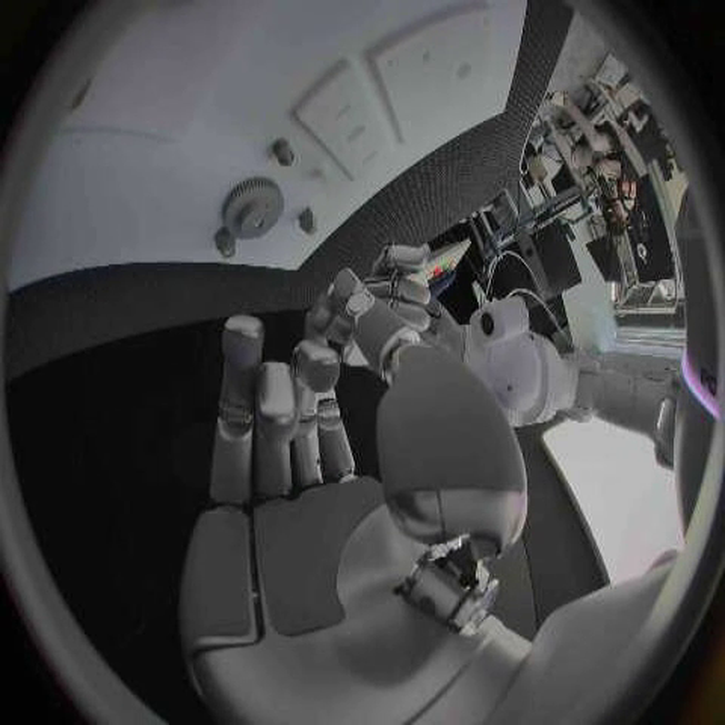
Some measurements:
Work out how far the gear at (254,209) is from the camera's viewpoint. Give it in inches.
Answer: 5.9
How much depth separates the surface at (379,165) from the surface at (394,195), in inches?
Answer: 3.2
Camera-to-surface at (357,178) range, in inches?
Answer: 8.1
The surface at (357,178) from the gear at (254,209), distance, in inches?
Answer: 4.9
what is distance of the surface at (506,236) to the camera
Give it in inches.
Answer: 34.1
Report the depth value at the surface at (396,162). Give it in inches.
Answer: 8.0
